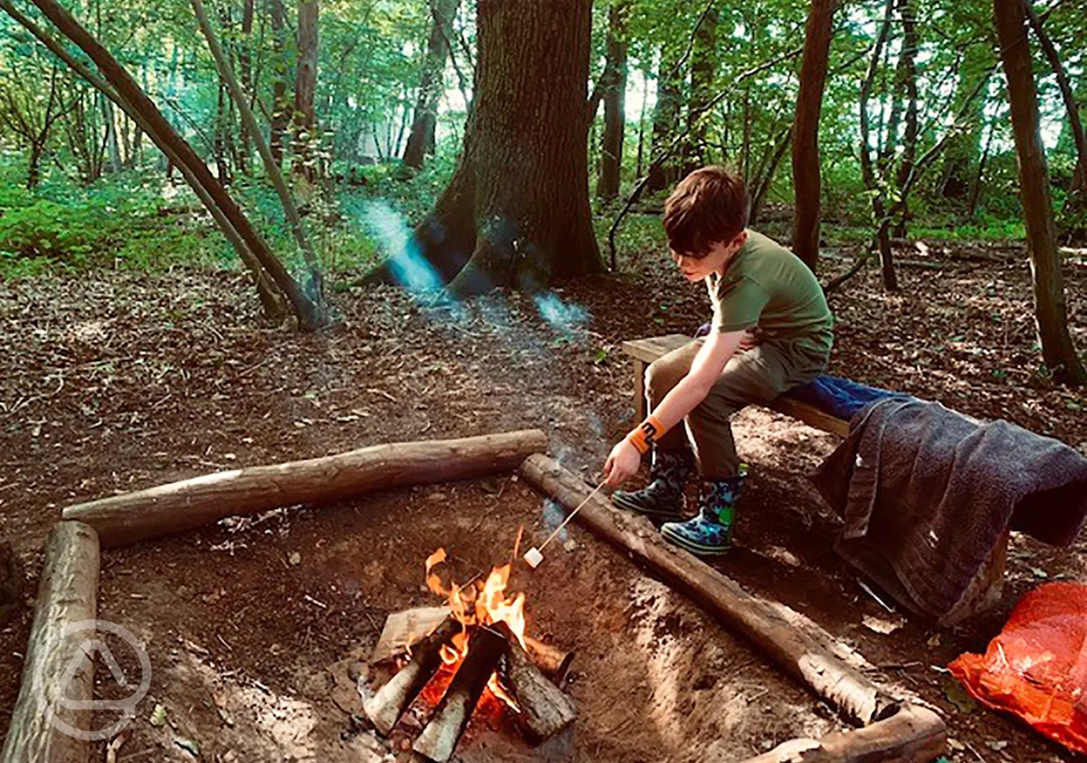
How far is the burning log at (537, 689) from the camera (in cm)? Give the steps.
Opposite edges: (505, 653), (571, 725)
True size ~ 30.0 cm
Apparent size = sqrt((571 - 505)**2 + (725 - 653)**2) = 98 px
Focal length ~ 770 px
Depth = focal length * true size / apparent size = 770 * 30.0 / 98 = 235.7 cm
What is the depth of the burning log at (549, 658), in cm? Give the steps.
Opposite edges: (525, 639), (574, 657)
True size ~ 17.9 cm
Apparent size = sqrt((574 - 525)**2 + (657 - 639)**2) = 52 px
Depth = focal length * true size / apparent size = 770 * 17.9 / 52 = 265.1 cm
